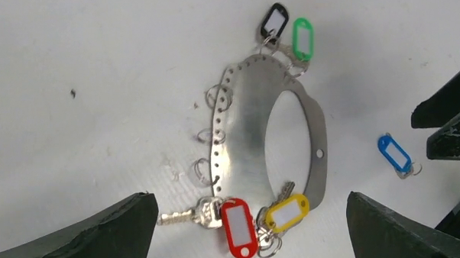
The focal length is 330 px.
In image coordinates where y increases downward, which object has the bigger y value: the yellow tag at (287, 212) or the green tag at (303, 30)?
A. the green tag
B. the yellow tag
B.
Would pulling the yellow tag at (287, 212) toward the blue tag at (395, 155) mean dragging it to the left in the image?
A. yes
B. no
B.
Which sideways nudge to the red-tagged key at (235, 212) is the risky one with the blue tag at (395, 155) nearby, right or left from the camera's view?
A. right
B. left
A.
